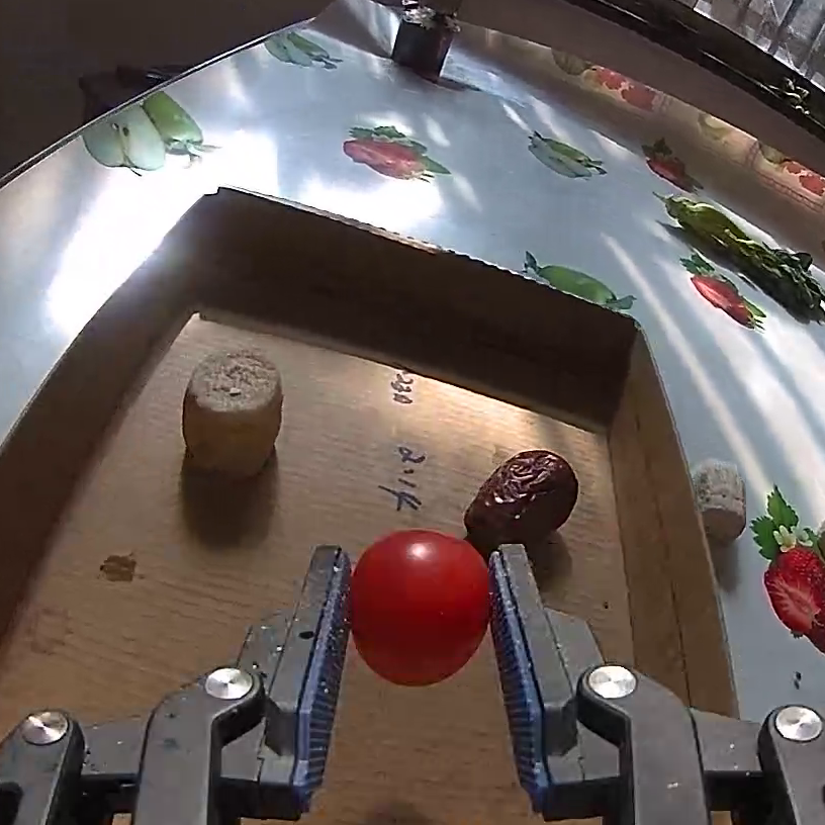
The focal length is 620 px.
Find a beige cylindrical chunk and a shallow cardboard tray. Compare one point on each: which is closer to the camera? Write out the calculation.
Beige cylindrical chunk: at (234, 413), depth: about 17.7 cm
Shallow cardboard tray: at (656, 448), depth: about 23.3 cm
Depths: 17.7 < 23.3
Answer: beige cylindrical chunk
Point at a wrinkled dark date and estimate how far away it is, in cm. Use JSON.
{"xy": [522, 493], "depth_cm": 19.6}
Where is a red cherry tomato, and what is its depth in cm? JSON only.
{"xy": [421, 607], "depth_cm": 11.0}
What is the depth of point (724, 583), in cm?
23.2
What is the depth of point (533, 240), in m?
0.381
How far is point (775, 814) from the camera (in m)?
0.053
